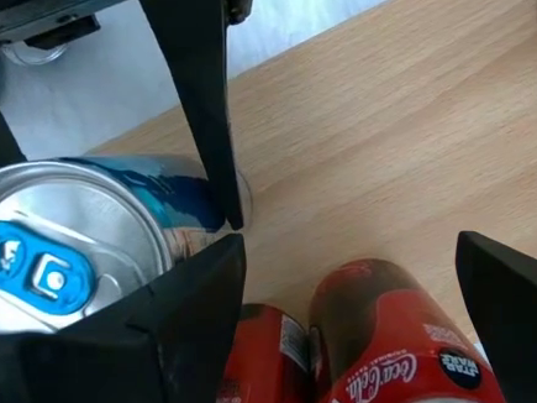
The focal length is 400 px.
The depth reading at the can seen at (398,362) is 12 centimetres.
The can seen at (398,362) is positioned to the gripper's right.
